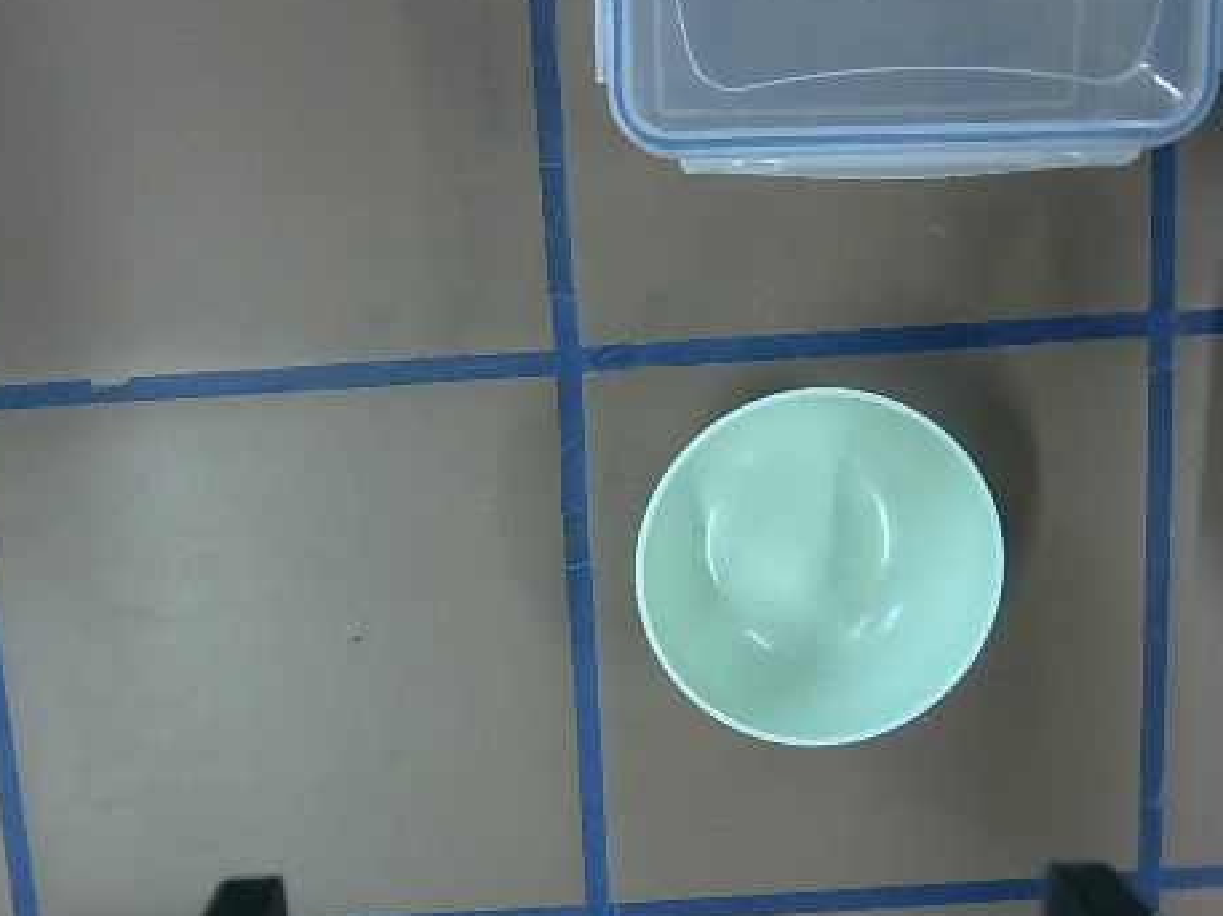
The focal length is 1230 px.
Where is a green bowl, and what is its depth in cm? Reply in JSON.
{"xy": [818, 538], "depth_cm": 50.3}
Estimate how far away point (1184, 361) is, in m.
0.50
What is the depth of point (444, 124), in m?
0.48
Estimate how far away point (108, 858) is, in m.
0.53
